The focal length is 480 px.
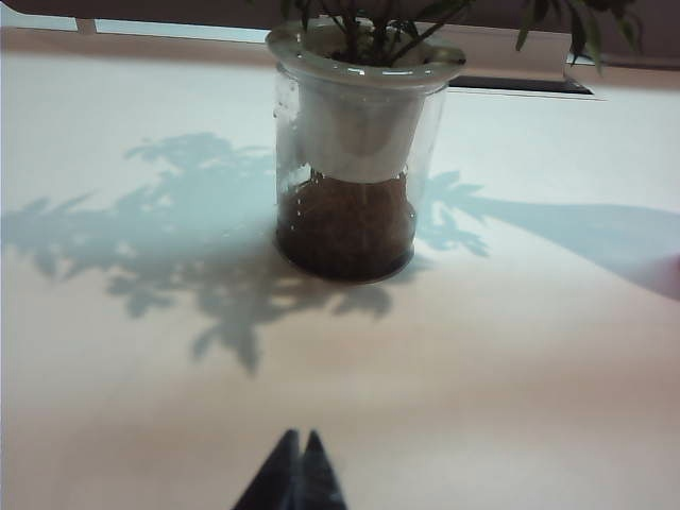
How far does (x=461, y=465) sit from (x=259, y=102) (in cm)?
44.3

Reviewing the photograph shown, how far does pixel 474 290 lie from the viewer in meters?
0.328

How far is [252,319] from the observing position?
0.288 metres

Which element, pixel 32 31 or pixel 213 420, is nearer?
pixel 213 420

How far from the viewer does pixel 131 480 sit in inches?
8.24

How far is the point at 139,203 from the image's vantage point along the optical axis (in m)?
0.370

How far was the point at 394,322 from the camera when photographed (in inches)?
11.70

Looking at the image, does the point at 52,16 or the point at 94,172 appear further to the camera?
the point at 52,16

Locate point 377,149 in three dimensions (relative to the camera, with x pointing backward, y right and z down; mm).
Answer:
(-275, 16, -61)

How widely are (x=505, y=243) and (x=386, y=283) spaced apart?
0.111 m

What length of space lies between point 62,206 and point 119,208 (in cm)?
4.0

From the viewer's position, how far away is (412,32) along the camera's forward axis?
0.911ft

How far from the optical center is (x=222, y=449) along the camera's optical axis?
224 millimetres

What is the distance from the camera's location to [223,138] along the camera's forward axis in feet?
1.530

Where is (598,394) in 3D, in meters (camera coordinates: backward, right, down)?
(-0.268, 0.138, 0.077)

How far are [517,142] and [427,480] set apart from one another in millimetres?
405

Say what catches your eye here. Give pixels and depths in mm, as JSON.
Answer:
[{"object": "potted plant", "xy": [355, 158], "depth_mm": 277}, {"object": "table", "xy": [159, 243], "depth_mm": 335}]

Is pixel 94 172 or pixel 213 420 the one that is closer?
pixel 213 420
